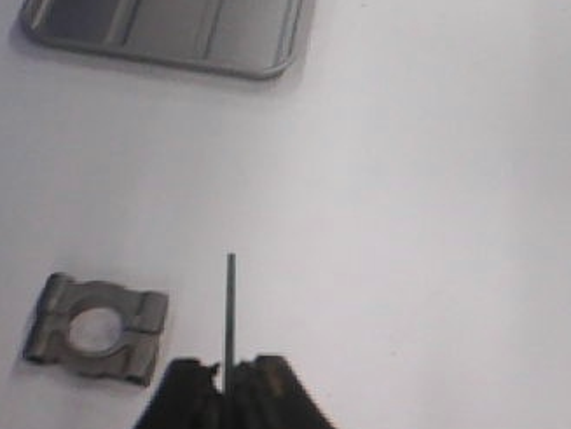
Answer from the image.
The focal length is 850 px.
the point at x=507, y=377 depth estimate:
37 centimeters
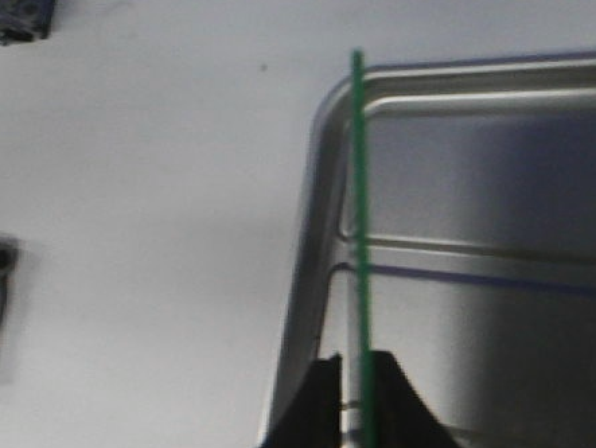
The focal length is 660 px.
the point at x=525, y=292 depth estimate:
16 centimeters
